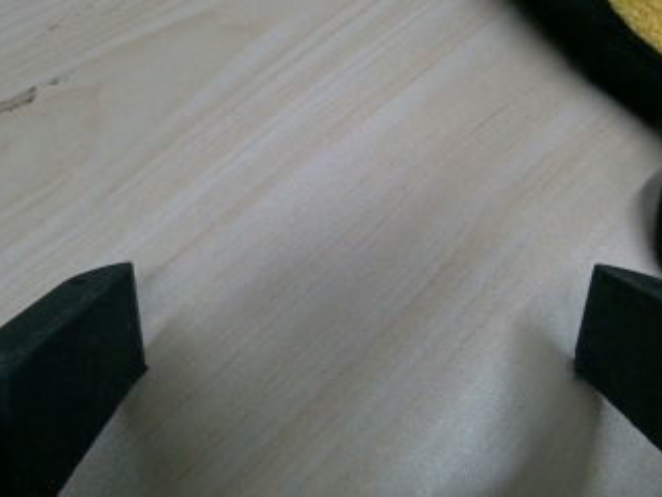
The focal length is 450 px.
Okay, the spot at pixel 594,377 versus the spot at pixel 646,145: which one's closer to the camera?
The spot at pixel 594,377

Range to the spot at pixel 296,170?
121 mm

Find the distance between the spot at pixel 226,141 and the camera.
124 mm

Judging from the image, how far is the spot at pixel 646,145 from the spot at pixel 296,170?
98 mm

